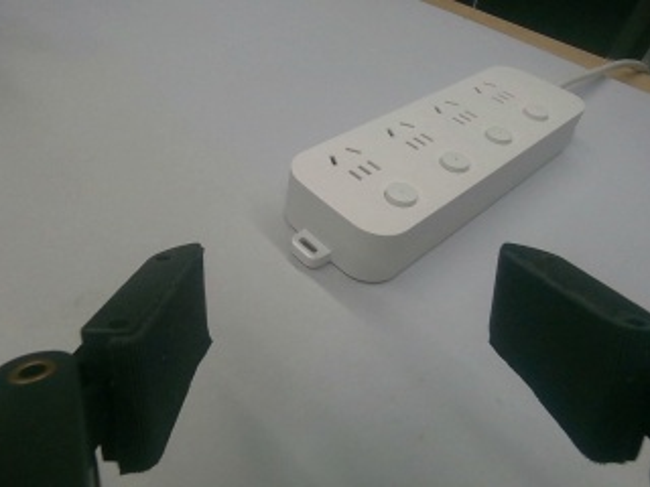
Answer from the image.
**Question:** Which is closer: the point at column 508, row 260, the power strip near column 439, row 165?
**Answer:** the point at column 508, row 260

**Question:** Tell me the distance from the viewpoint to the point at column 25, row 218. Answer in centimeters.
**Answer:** 20.3 centimeters

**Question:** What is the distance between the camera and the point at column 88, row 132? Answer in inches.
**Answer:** 10.0 inches

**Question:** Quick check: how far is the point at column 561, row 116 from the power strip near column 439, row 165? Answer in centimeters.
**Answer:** 10.4 centimeters

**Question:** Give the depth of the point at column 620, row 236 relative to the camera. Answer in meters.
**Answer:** 0.249 meters

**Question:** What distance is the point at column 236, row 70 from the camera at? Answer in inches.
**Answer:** 12.8 inches

